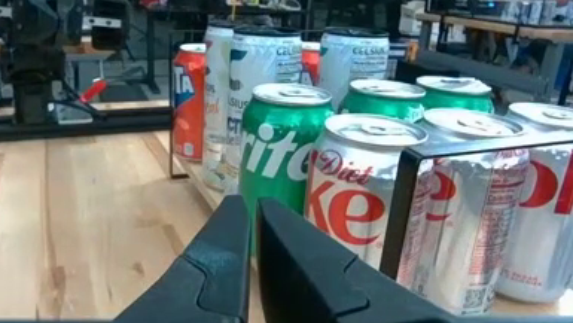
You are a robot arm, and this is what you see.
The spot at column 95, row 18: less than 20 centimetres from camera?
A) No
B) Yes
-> A) No
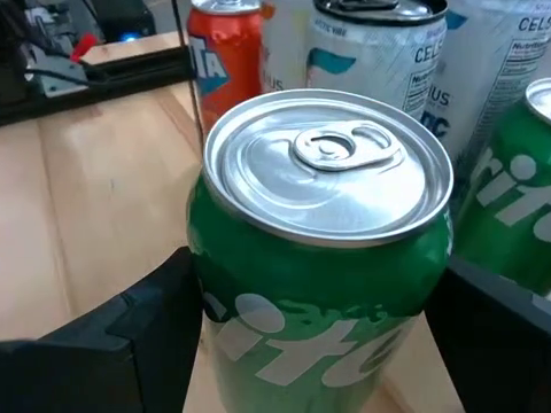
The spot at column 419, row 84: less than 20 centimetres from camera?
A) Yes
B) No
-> A) Yes
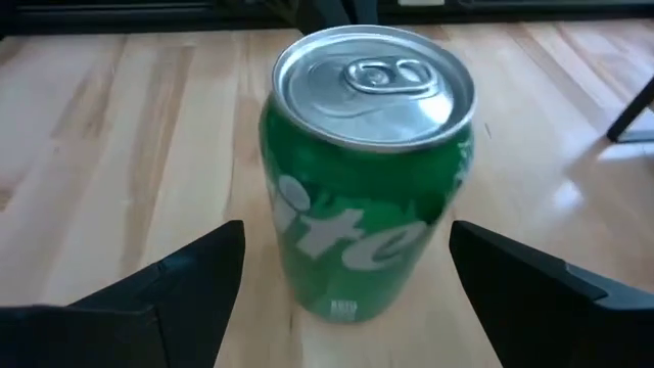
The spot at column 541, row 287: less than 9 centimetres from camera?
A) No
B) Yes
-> B) Yes
